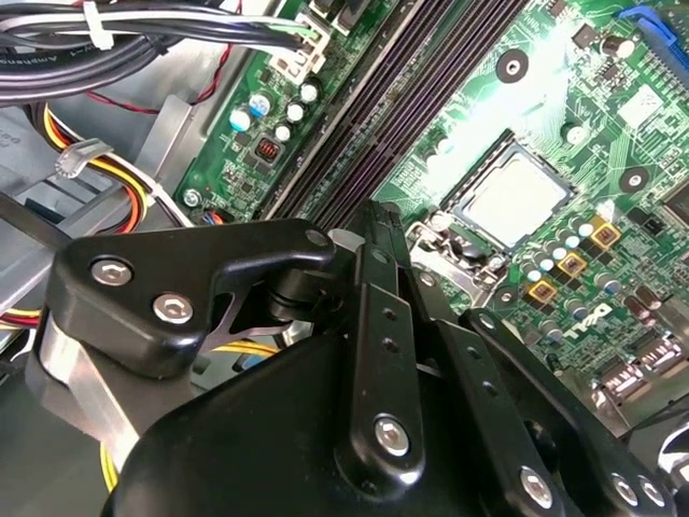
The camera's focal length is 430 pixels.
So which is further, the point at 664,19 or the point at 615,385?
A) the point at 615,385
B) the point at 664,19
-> A
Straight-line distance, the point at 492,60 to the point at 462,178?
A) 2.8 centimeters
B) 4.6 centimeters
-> B
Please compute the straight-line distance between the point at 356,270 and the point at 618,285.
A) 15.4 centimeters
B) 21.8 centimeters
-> A
